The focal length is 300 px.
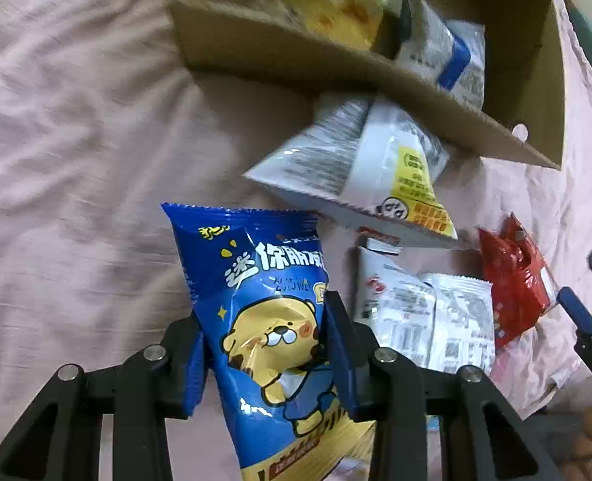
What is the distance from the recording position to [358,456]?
0.442ft

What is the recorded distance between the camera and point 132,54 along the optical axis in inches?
5.30

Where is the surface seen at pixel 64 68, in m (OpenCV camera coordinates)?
(-0.137, -0.102, 0.116)

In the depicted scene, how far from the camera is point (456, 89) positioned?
0.19 meters

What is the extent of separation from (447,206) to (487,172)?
0.263 feet

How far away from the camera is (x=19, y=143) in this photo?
0.11 m

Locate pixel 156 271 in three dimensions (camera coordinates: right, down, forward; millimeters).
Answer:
(-69, 16, 139)

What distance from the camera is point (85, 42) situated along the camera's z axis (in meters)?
0.12

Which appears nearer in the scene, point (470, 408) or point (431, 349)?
point (470, 408)

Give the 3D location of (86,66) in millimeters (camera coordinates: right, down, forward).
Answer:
(-122, -102, 121)

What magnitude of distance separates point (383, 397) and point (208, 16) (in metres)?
0.14

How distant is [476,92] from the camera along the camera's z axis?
188 mm

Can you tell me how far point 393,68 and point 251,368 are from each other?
12.7 cm

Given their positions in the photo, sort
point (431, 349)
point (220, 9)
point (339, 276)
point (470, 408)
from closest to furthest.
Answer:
point (470, 408)
point (220, 9)
point (431, 349)
point (339, 276)

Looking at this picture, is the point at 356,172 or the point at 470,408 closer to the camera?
the point at 470,408

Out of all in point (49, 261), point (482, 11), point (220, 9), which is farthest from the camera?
point (482, 11)

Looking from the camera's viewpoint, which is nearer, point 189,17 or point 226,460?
point 189,17

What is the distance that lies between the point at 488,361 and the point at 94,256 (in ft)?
0.77

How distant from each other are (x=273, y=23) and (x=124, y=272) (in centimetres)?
13.3

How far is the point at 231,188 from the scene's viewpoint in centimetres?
15.5

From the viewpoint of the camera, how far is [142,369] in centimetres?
6.7

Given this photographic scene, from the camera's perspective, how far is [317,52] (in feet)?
0.36

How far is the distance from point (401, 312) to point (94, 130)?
0.648ft
